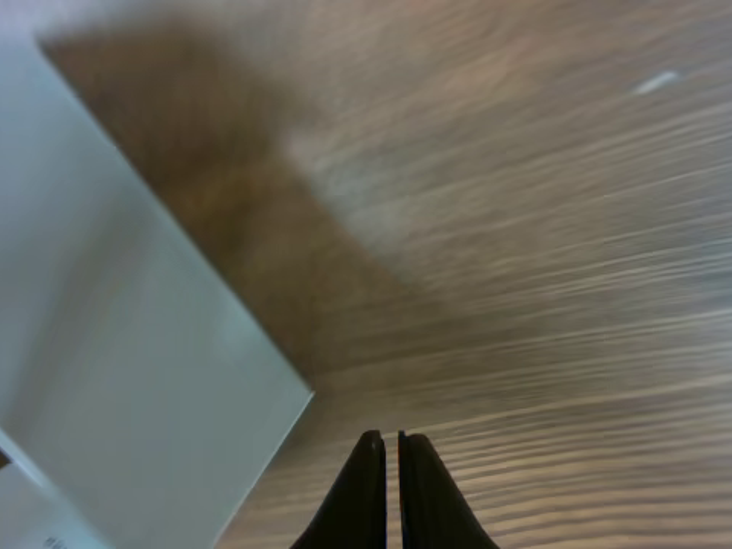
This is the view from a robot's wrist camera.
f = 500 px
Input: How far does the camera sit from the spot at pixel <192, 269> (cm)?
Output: 20.9 cm
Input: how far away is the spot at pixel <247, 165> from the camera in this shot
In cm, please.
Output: 19.2 cm
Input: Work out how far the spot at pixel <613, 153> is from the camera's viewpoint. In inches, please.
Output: 6.0 in
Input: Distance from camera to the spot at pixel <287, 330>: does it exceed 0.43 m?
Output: No
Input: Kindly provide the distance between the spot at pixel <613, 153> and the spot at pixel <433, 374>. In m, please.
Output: 0.107 m
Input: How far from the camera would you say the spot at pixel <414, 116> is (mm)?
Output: 167 mm
